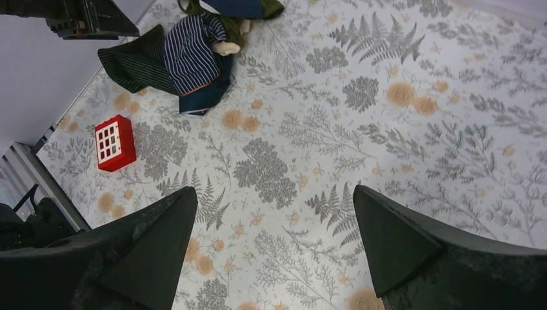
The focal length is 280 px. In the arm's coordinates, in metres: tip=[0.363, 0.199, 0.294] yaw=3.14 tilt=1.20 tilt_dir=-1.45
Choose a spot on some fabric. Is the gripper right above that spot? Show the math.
Fabric: at (198, 31)
Where the gripper would land: (333, 226)
Gap right in the image ≈ -0.194 m
Gap up in the image ≈ 0.316 m
Image right, in the arm's axes = (cos(yaw), sin(yaw)) = (cos(3.14), sin(3.14)) = (-1.000, 0.002)
Image up, in the arm's axes = (-sin(yaw), cos(yaw)) = (-0.002, -1.000)
Move = gap right × image right + gap up × image up = -0.194 × (-1.000, 0.002) + 0.316 × (-0.002, -1.000) = (0.193, -0.316) m
New position = tip + move = (0.363, 0.199) + (0.193, -0.316) = (0.556, -0.117) m
Distance to move = √(0.193² + (-0.316)²) = 0.370 m
Lined up (within 0.02 m)? 0.370 ≥ 0.02, so no
